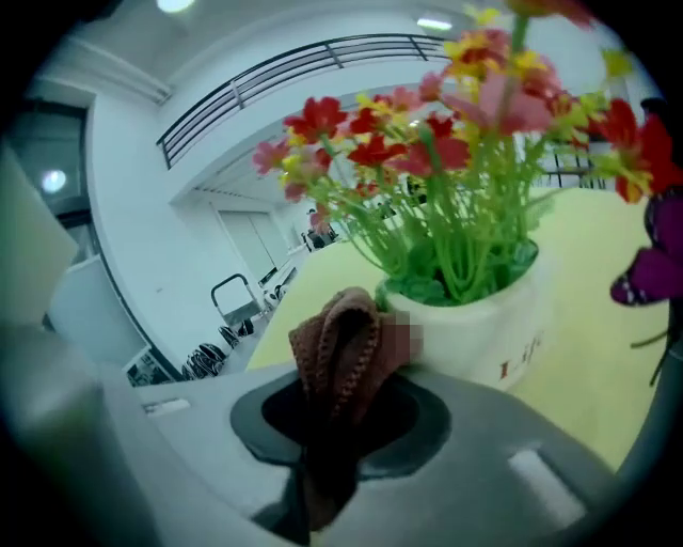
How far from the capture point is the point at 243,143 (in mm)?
1605

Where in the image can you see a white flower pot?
(490, 321)

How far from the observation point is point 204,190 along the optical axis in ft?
7.839

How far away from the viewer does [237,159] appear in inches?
84.37

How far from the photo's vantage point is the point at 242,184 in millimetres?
3150

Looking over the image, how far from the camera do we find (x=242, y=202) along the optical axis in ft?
12.807

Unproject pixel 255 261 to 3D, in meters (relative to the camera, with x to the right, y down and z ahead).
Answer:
(-2.328, -0.396, 3.975)

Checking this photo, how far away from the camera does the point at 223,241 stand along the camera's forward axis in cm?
278.7

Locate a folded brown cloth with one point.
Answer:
(338, 343)

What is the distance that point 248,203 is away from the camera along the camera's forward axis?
4.179 metres

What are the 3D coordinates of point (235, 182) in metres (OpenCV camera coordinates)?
(-2.364, -2.058, 2.862)

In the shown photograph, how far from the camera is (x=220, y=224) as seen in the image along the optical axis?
2.831 metres
